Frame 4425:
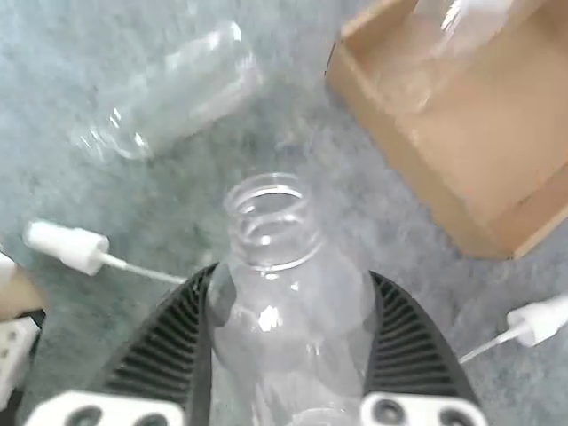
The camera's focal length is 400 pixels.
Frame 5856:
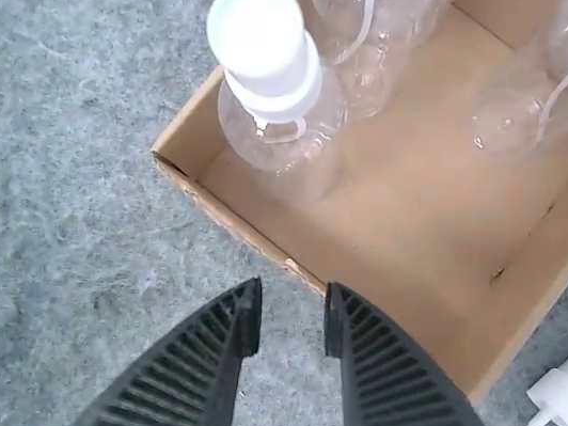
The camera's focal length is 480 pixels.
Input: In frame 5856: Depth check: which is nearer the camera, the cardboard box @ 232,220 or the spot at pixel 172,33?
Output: The cardboard box @ 232,220.
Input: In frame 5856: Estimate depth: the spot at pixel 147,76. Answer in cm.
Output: 26.7 cm.
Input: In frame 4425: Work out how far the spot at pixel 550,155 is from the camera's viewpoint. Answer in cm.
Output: 29.0 cm.
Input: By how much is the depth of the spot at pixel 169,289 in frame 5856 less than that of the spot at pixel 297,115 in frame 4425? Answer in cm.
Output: 4.3 cm.
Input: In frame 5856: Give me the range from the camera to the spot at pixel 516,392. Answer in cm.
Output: 22.7 cm.
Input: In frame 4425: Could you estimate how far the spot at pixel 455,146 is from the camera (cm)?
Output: 29.0 cm.
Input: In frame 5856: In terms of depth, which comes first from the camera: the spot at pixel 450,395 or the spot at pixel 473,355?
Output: The spot at pixel 450,395.
